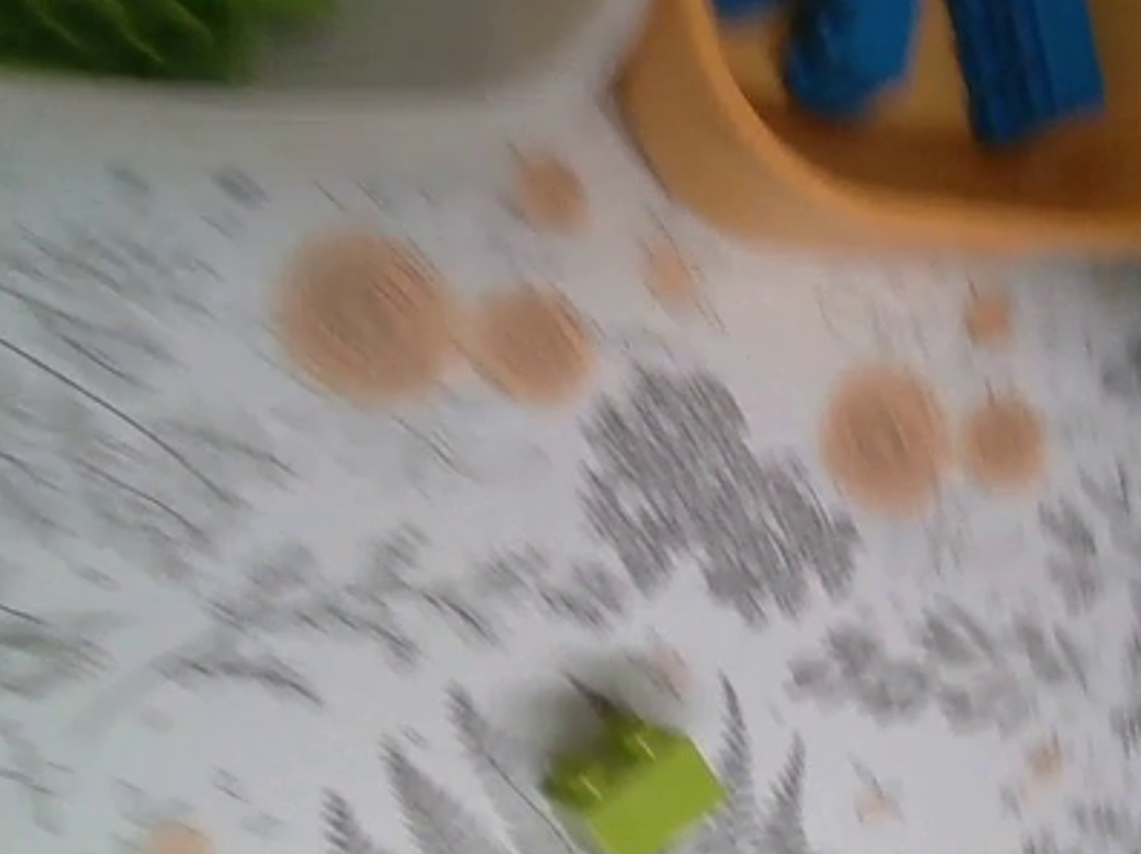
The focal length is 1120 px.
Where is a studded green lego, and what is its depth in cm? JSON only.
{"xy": [639, 786], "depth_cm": 25.7}
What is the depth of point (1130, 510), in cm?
35.6
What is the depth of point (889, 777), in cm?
31.9
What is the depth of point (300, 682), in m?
0.259
